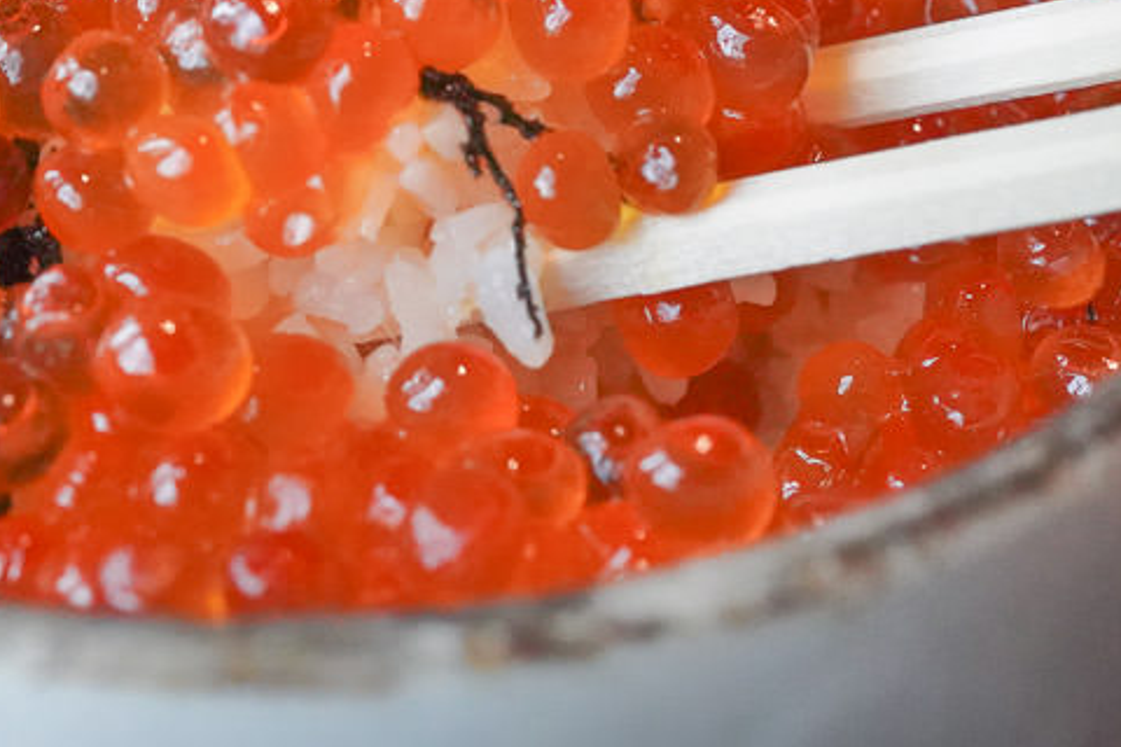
- Based on this photo, what's the distance between the nori seaweed strip at [491, 164] and the speckled bowl rim at [164, 643]?
1. 9.6 centimeters 2. 4.9 centimeters 3. 18.8 centimeters
- 2. 4.9 centimeters
- Based on this photo, what's the distance between the point at [269, 428] and the point at [318, 164]?
- 1.5 centimeters
- Based on this photo, what's the distance between the point at [468, 148] and the point at [150, 271]?
- 2.2 centimeters
- How far is the nori seaweed strip at [491, 164] from me, looking through this camera?
1. 11.6 centimeters 2. 17.9 centimeters
- 2. 17.9 centimeters
